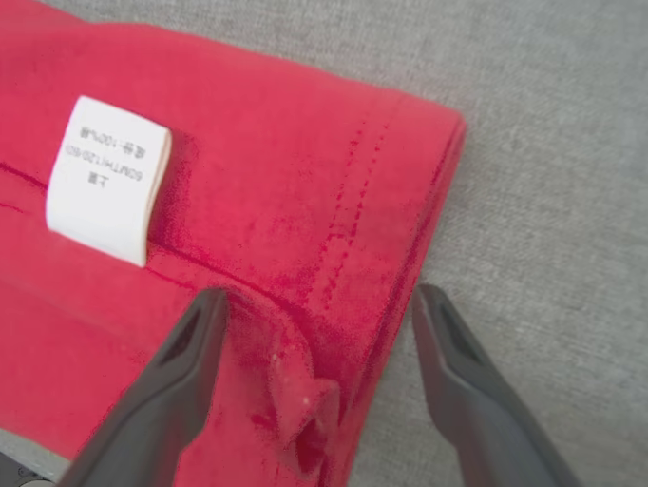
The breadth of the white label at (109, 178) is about 24mm.
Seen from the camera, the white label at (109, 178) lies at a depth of 100mm.
